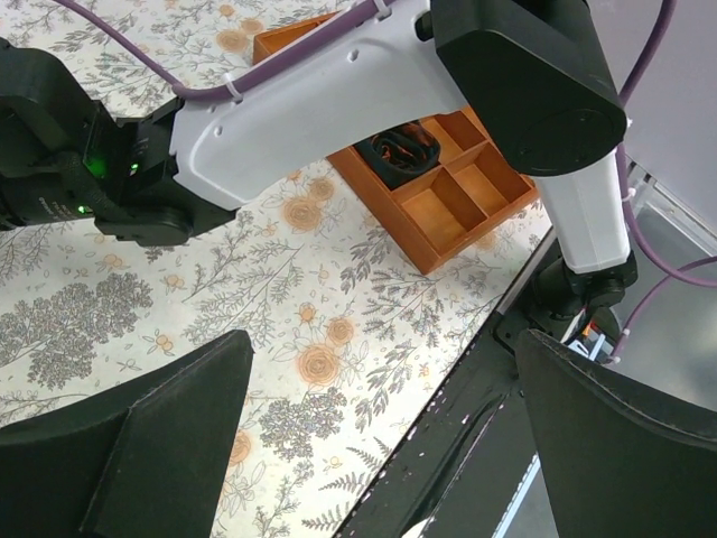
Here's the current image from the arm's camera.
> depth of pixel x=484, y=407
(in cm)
49.3 cm
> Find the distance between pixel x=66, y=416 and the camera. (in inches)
3.3 in
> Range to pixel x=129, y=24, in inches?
23.7 in
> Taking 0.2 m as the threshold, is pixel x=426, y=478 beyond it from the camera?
Yes
